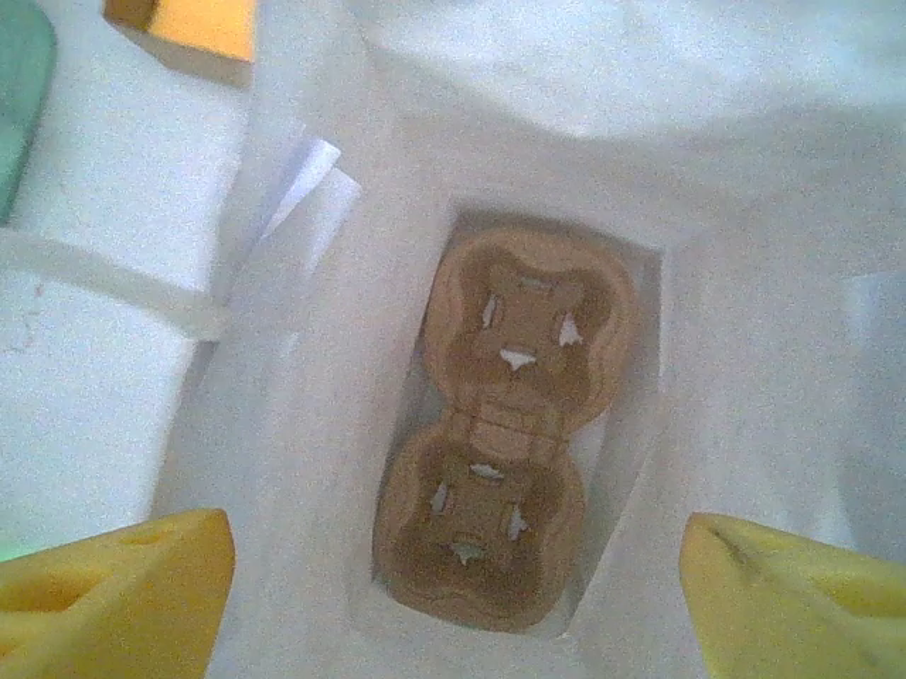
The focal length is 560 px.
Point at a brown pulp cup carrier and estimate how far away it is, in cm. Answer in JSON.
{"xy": [483, 502], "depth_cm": 33.5}
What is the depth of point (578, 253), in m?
0.289
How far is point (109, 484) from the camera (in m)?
0.376
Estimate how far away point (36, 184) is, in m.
0.374
